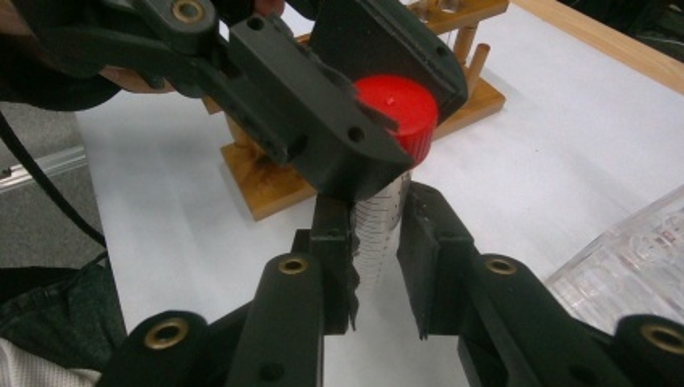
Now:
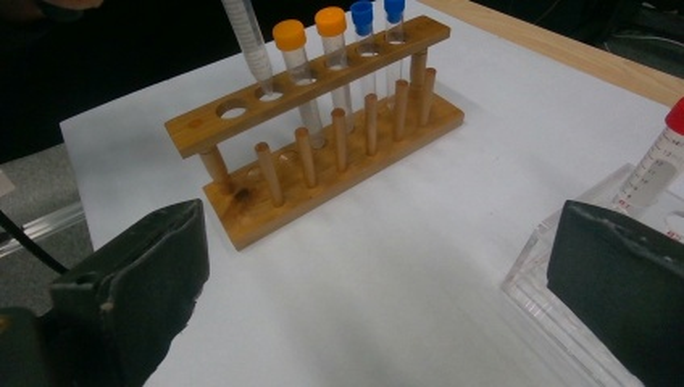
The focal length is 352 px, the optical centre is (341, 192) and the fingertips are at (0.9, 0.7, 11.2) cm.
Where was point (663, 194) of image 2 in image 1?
out of view
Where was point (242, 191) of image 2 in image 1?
[264, 157]
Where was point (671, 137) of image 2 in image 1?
out of view
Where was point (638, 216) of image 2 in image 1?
out of view
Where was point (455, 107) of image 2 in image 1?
[497, 91]
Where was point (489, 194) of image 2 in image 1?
[527, 188]
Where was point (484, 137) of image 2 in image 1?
[524, 127]
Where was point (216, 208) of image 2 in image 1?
[235, 172]
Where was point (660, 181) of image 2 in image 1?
out of view
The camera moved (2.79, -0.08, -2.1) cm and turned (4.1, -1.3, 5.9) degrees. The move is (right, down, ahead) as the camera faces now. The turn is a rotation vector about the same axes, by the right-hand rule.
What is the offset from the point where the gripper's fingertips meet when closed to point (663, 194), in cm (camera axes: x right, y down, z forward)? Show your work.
In image 1: out of view, so can't triangulate
Depth by eye ~ 18.6 cm
Right of the camera ~ 17.2 cm
Down from the camera ~ 0.1 cm
From the fingertips = (right, down, depth) - fingertips = (17.2, 0.1, 18.6) - (0.9, 0.7, 11.2) = (16.3, -0.6, 7.4) cm
Is that point where the fingertips would close? no
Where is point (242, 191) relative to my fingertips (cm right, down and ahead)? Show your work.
In image 1: (264, 157)
Lens distortion: small
Corrected for the turn = (264, 157) rotated by (-4.1, 1.3, -5.9) degrees = (271, 190)
Shift in x = 271 - 242 = 29 px
Pixels from centre = 271 - 341 = -70 px
Depth = (focal length * move right - pixels from centre * move ahead) / shift = (352 * 2.79 - (-70) * (-2.1)) / 29 = (982.08 - 147) / 29 = 835.08 / 29 = 28.8 cm
Right of the camera = (x - centre x) * depth / focal length = (242 - 341) * 28.8 / 352 = -8.1 cm
Down from the camera = (y - centre y) * depth / focal length = (191 - 192) * 28.8 / 352 = -0.1 cm
From the fingertips = (right, down, depth) - fingertips = (-8.1, -0.1, 28.8) - (0.9, 0.7, 11.2) = (-9.0, -0.8, 17.6) cm
Is that point where the fingertips would close? no
